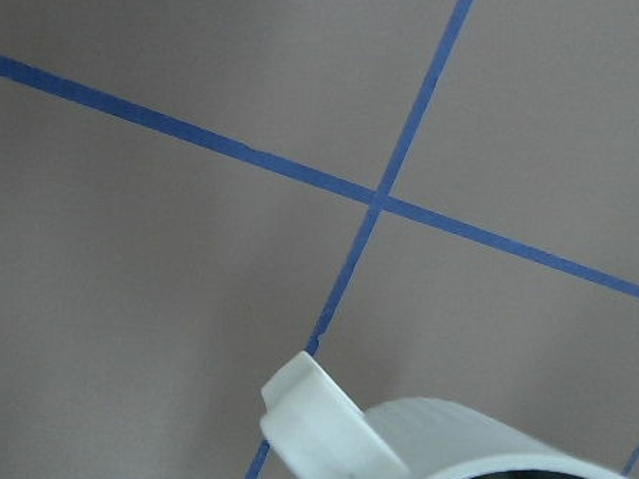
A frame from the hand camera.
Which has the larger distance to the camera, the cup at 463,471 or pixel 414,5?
pixel 414,5
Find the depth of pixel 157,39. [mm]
348
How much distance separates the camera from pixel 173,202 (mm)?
383
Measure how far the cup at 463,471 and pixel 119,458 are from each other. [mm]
319
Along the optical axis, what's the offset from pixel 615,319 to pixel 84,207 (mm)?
-214
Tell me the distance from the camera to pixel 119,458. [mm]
428
